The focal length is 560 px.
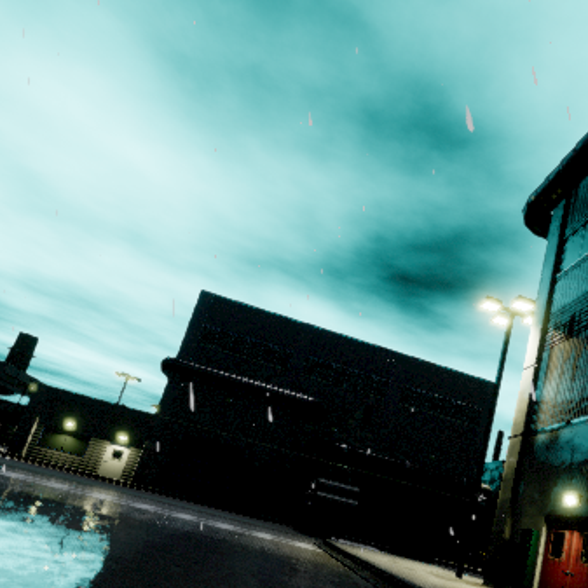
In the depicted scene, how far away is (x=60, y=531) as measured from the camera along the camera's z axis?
8.25 meters

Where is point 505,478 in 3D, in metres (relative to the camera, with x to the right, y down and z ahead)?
(6.95, 6.10, 16.87)

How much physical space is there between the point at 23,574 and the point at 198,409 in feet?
125

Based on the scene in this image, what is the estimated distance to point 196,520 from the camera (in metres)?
18.5

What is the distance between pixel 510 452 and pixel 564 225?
858 centimetres

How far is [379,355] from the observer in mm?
44519

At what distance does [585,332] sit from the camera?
15.4 m

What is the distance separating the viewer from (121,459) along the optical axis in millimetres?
40667

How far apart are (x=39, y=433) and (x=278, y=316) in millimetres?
18286

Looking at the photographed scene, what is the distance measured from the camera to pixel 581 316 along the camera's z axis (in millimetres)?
15926

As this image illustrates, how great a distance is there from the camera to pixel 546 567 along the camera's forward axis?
13107mm

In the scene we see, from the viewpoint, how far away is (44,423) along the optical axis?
41.3 m

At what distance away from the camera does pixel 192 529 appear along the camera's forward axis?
1433cm

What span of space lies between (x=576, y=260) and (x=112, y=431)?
3404cm

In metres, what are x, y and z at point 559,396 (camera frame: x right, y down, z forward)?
(8.05, 3.10, 15.57)

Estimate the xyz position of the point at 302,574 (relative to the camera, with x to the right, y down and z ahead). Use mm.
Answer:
(150, 5122, 9657)
